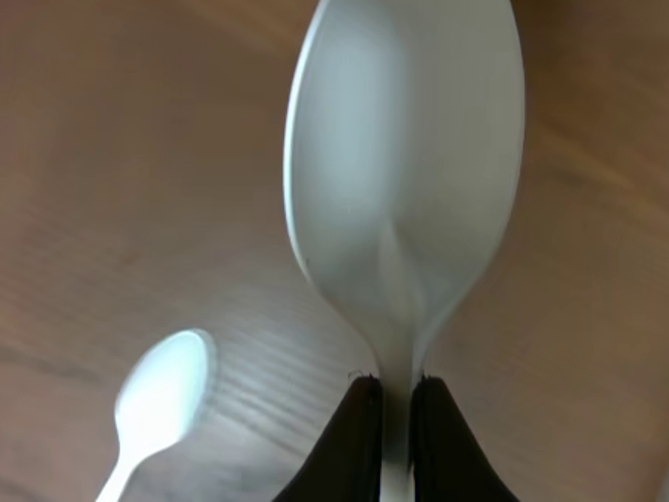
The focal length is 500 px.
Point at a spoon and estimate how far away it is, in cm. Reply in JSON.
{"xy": [169, 379], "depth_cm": 24.3}
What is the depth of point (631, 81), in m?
0.259
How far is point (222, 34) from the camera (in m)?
0.243
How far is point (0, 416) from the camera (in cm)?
23.8
